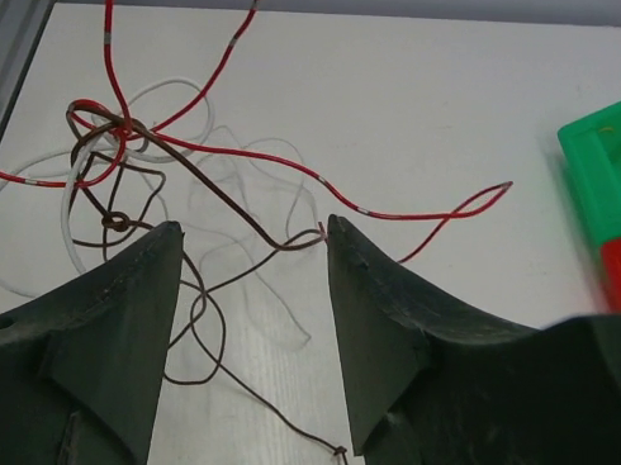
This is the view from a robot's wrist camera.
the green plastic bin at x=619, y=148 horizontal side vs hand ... right
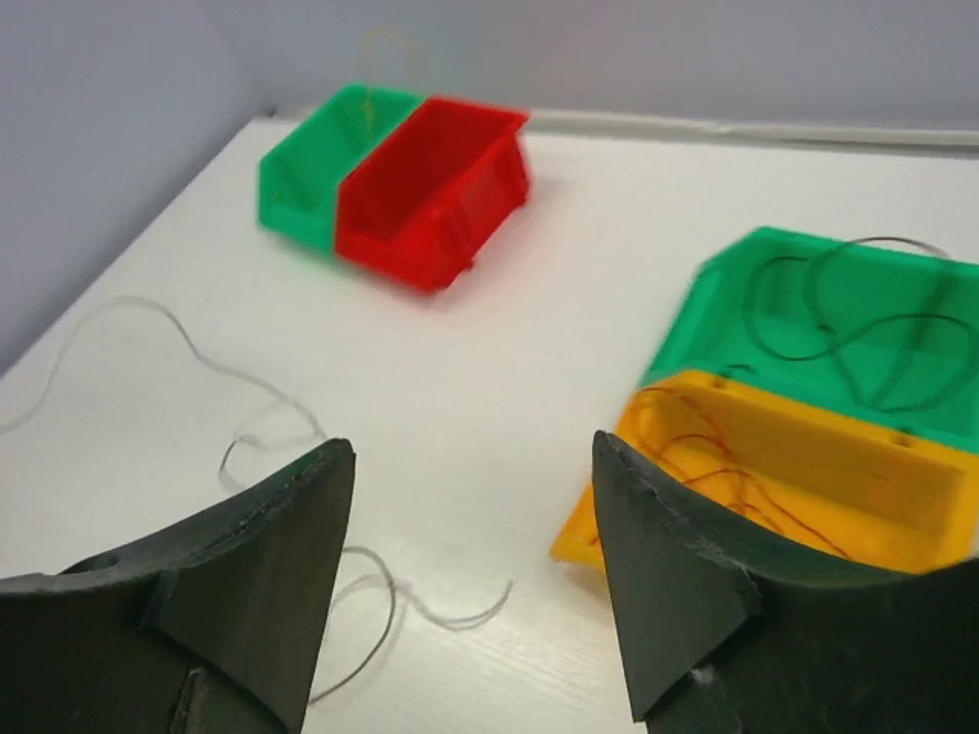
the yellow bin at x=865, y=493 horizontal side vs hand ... right
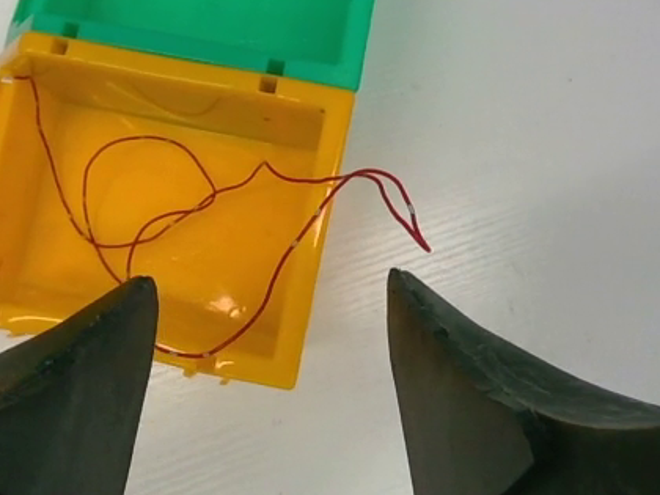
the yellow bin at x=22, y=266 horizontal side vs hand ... left
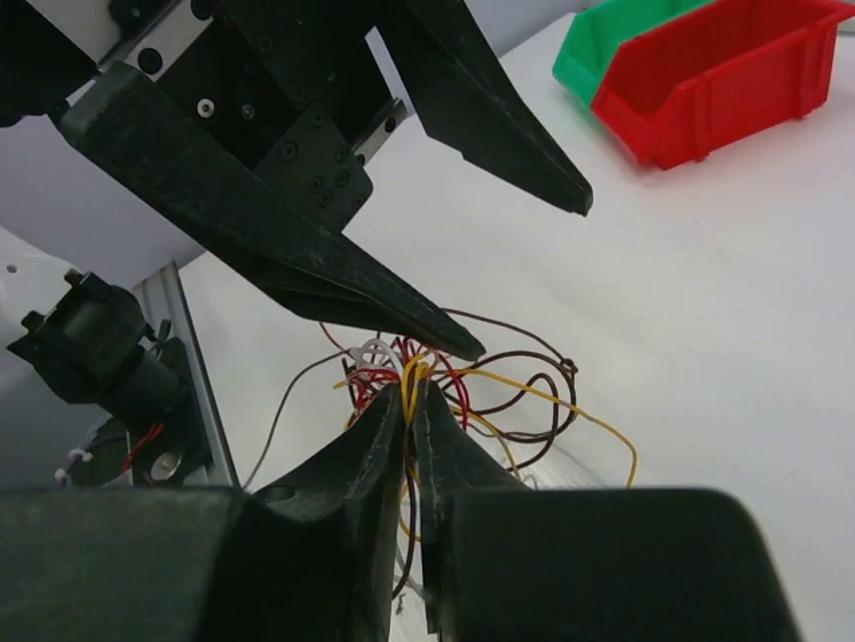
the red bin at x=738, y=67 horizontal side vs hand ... right
